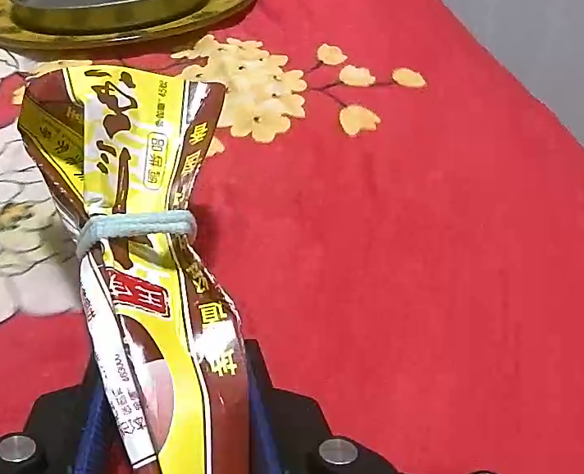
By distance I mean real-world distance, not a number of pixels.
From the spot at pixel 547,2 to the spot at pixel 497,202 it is 34 in.
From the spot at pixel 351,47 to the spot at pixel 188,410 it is 9 in.
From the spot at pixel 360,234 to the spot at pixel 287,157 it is 2 in.
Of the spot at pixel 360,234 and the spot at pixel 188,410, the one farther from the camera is the spot at pixel 360,234.
